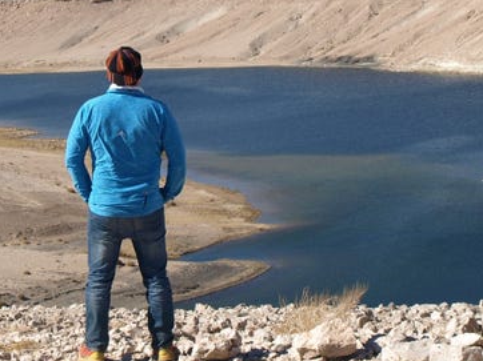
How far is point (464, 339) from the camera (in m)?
6.215
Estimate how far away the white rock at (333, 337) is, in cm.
616.4
